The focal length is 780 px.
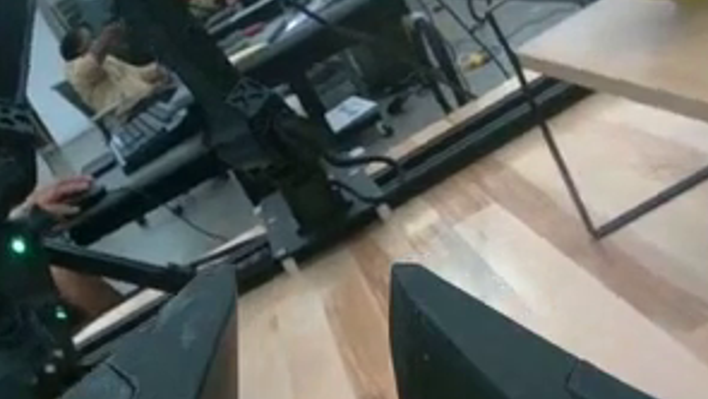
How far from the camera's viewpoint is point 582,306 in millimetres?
520

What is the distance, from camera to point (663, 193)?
0.59 metres

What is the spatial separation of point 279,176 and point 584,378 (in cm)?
72.2

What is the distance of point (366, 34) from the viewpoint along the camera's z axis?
130.0cm

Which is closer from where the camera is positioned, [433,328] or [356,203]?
[433,328]

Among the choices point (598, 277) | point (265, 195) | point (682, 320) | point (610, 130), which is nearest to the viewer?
point (682, 320)

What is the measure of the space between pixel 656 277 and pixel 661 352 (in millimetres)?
70

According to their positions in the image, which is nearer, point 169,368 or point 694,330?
point 169,368

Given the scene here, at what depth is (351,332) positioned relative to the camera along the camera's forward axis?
0.63 meters

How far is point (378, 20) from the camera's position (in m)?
1.30

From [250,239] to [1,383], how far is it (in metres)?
0.40

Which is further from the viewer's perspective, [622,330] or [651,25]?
[622,330]

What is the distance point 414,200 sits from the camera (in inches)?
31.99

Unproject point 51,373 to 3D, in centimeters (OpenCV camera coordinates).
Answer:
(-22.0, 12.7, 54.9)

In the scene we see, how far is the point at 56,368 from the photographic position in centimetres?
55.3

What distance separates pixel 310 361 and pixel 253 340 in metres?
0.10

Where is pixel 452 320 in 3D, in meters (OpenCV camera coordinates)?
(0.010, 0.013, 0.089)

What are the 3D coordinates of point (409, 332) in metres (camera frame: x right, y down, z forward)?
(0.006, 0.016, 0.098)

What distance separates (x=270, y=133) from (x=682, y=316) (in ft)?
1.33

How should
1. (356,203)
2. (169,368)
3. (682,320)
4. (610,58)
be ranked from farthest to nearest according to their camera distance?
(356,203) → (682,320) → (610,58) → (169,368)

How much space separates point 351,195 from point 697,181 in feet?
1.08

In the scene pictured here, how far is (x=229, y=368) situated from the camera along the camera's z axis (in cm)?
9.0

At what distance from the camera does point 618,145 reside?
2.278ft
